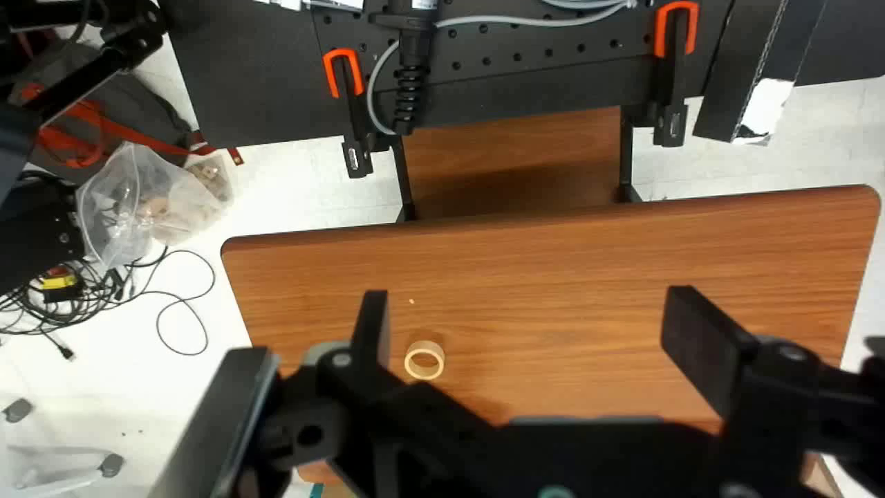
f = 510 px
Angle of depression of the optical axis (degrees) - 63°
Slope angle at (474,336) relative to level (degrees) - 0°
